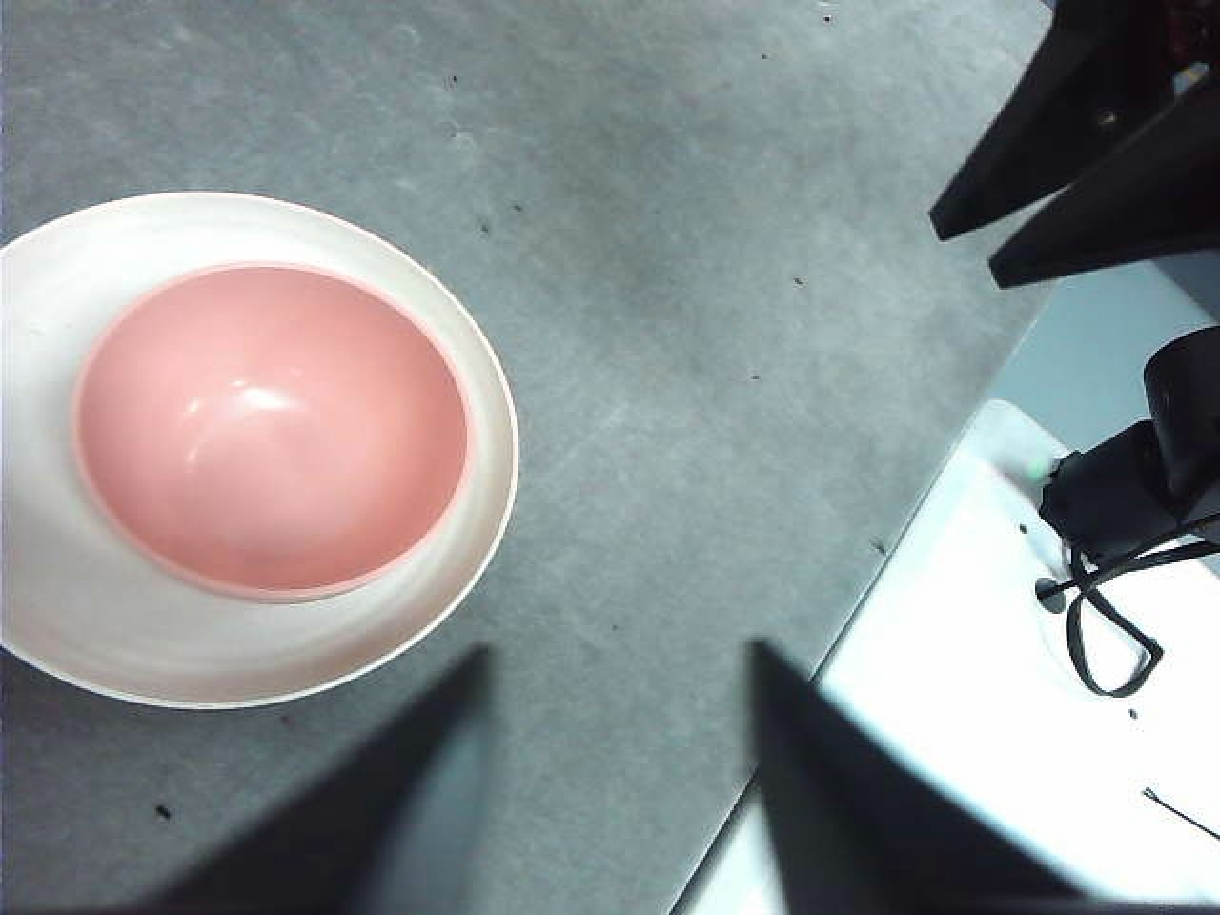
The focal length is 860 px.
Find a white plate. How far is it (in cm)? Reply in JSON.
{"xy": [96, 614], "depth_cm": 23.8}
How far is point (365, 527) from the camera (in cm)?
32.2
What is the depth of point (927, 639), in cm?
41.5
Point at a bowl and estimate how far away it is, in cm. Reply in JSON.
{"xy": [273, 443], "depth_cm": 32.7}
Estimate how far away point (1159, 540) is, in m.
0.423
